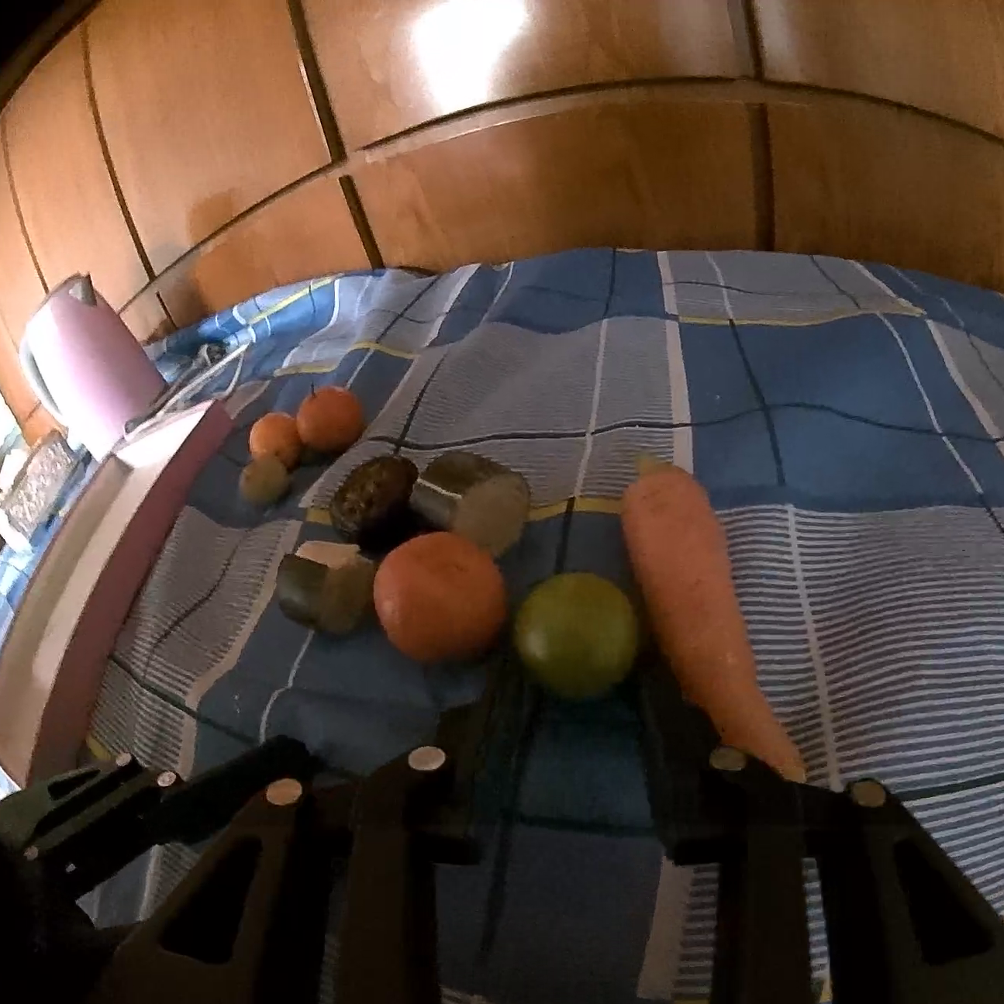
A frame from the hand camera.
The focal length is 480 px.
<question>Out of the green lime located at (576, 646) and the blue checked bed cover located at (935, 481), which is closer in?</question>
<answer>The green lime</answer>
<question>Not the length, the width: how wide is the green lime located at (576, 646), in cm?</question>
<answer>3cm</answer>
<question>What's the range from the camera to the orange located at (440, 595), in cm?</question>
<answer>12cm</answer>
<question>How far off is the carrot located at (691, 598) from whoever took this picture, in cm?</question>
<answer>12cm</answer>
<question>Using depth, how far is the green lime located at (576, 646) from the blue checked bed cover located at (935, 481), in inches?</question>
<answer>6in</answer>
